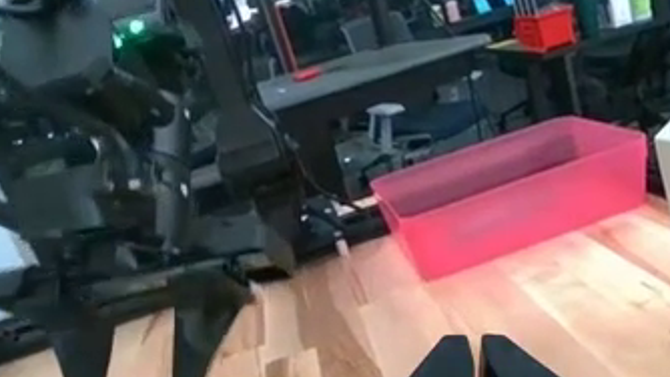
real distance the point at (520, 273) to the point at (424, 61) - 72cm.
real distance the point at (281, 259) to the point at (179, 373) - 9cm.
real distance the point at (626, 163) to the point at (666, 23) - 213cm.
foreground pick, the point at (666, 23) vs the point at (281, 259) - The point at (281, 259).
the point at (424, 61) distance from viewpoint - 121cm.
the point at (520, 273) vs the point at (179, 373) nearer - The point at (179, 373).
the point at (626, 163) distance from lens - 60cm.
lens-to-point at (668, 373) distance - 36cm.
